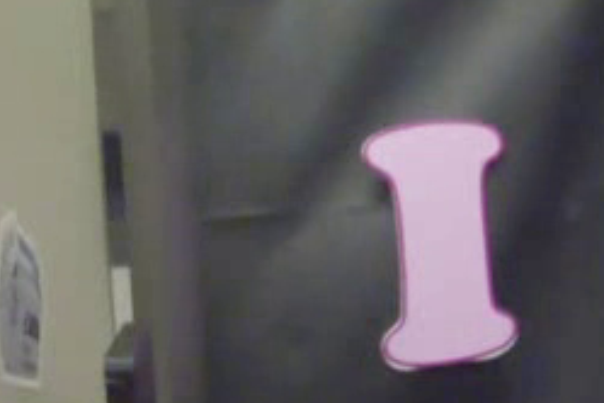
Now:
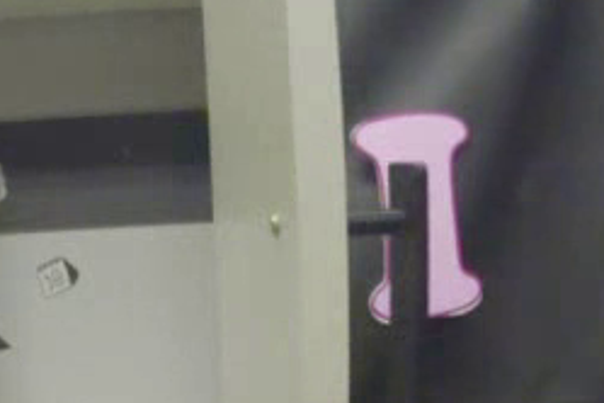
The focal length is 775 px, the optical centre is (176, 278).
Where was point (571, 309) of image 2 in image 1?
out of view
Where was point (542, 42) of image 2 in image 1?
[592, 37]
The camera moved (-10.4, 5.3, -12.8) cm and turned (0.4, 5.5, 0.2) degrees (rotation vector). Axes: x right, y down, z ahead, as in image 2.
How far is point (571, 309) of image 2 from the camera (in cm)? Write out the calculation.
Match in image 1: out of view, so can't triangulate
Estimated depth ≈ 104.7 cm
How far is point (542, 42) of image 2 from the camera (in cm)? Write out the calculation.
Match in image 1: (592, 37)
Lens distortion: too large to triangulate
Estimated depth ≈ 100.4 cm
